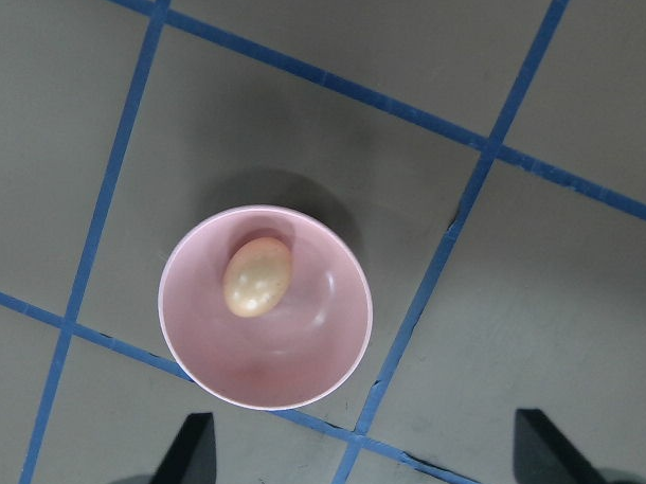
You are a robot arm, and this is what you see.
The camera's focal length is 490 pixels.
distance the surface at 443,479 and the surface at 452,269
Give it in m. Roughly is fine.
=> 0.17 metres
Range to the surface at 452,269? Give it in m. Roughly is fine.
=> 0.34 metres
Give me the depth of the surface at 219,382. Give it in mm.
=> 323 millimetres
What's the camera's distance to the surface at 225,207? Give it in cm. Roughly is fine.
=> 35 centimetres
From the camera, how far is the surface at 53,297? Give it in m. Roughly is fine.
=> 0.37 metres
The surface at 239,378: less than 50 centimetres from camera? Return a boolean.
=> True
